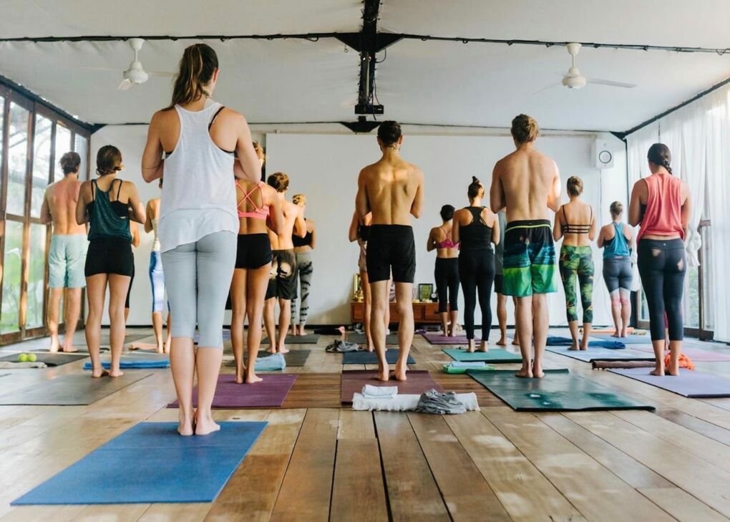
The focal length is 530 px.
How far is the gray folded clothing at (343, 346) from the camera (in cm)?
546.9
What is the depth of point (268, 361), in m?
4.191
